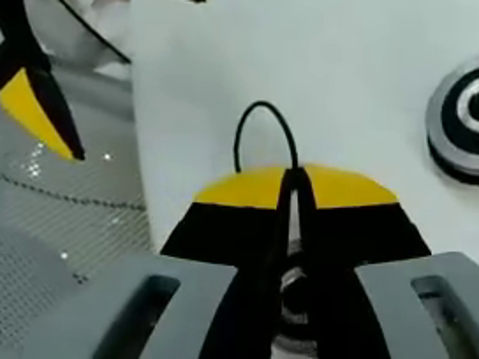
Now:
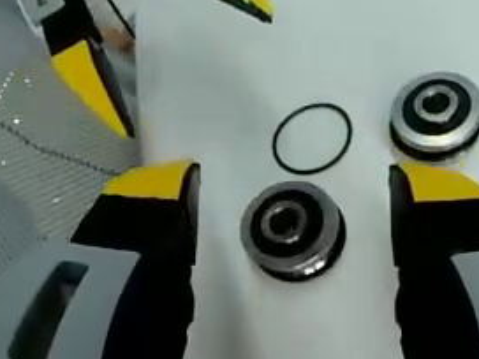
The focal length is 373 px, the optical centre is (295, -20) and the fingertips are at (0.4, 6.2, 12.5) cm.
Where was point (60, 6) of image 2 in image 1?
[1, 41]
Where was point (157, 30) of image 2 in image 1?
[147, 50]
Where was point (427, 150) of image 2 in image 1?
out of view
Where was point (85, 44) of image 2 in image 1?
[24, 74]
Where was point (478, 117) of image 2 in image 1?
out of view
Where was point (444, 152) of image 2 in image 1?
out of view
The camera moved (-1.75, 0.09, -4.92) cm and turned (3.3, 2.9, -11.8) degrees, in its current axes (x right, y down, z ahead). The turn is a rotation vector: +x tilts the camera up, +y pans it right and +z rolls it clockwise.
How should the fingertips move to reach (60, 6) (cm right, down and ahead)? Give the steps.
In image 1: (1, 41)
Lens distortion: too large to triangulate
Estimated depth: about 15.4 cm
Right of the camera: about -11.3 cm
Down from the camera: about 1.3 cm
Offset = (right, down, depth) - fingertips = (-11.3, 1.3, 15.4) - (0.4, 6.2, 12.5) = (-11.7, -4.9, 2.9) cm
Between the fingers? no
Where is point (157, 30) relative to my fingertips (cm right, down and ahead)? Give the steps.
In image 1: (147, 50)
Lens distortion: noticeable, but triangulation still works here
Without the rotation = (147, 50) rotated by (-3.3, -2.9, 11.8) degrees = (109, 39)
Parallax in x = 109 - 157 = -48 px
Pixels from centre = 109 - 295 = -186 px
Depth = (focal length * move right - pixels from centre * move ahead) / parallax = (373 * (-1.75) - (-186) * (-4.92)) / (-48) = (-652.75 - 915.12) / (-48) = -1567.87 / (-48) = 32.7 cm
Right of the camera: about -12.7 cm
Down from the camera: about 4.7 cm
Offset = (right, down, depth) - fingertips = (-12.7, 4.7, 32.7) - (0.4, 6.2, 12.5) = (-13.1, -1.5, 20.2) cm
Between the fingers? no
